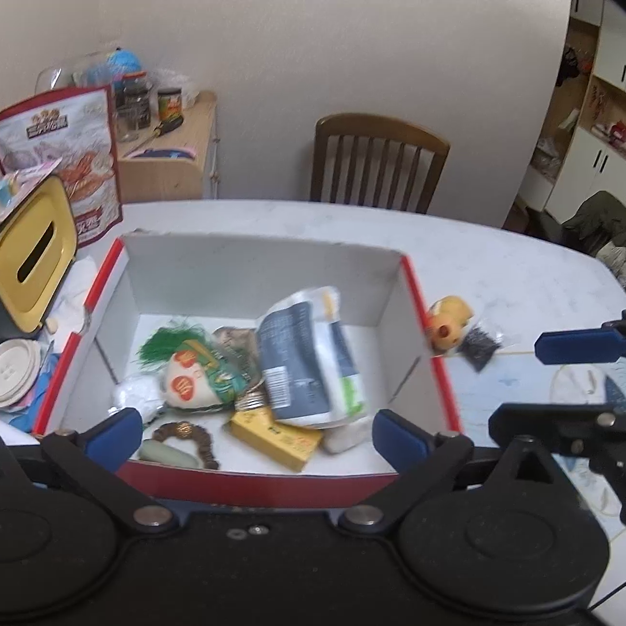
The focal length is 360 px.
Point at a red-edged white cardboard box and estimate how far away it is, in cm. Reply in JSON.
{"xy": [258, 275], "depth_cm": 33.0}
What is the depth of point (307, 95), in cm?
82.4
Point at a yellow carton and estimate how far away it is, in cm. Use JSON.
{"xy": [277, 436], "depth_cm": 26.3}
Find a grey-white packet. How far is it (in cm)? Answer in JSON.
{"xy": [306, 357], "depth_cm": 26.3}
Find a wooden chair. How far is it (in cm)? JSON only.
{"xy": [378, 164], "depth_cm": 95.5}
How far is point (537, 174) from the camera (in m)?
1.559
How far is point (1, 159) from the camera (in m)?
0.285
